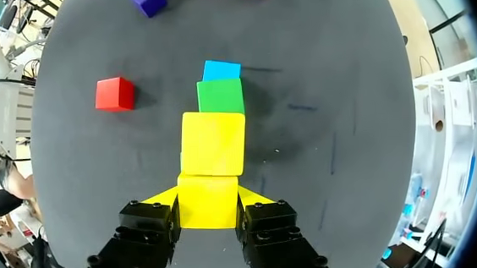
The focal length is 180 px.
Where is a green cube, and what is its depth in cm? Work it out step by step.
Location: (219, 95)
Endpoints: (198, 95), (242, 95)
Size in the image = 242 - 198 = 44 px
Physical size: about 2.8 cm
Distance = focal length * physical size / size in the image = 180 * 2.8 / 44 = 11.5 cm
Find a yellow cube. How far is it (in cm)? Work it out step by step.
Location: (213, 135)
Endpoints: (213, 112), (213, 175)
Size in the image = 175 - 112 = 63 px
Physical size: about 3.0 cm
Distance = focal length * physical size / size in the image = 180 * 3.0 / 63 = 8.6 cm
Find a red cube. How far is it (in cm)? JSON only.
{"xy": [116, 93], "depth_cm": 14.9}
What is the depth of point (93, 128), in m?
0.181
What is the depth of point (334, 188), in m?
0.161
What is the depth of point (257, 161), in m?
0.168
